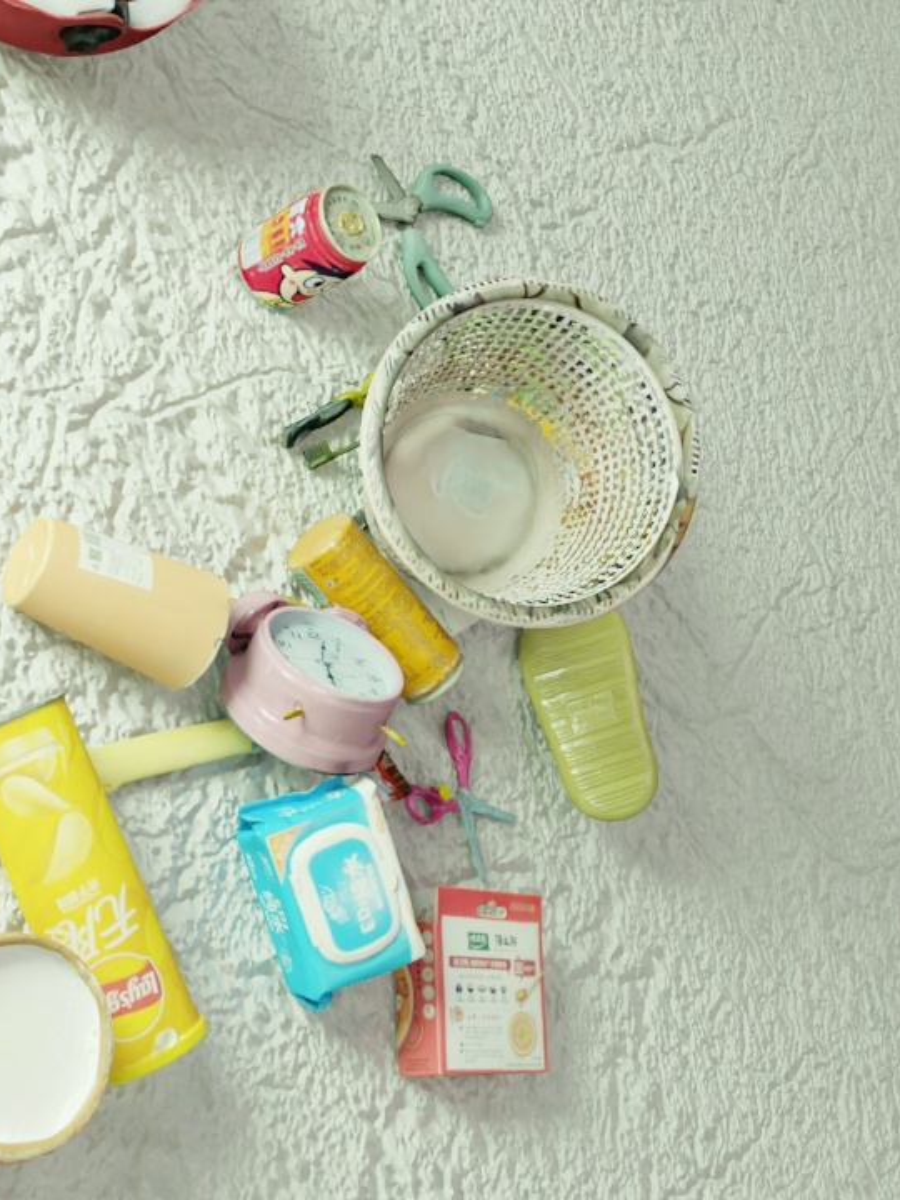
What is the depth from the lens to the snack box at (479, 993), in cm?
108.6
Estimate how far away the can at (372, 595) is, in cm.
109.9
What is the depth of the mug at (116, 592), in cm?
93.1
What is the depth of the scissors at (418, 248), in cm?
129.8
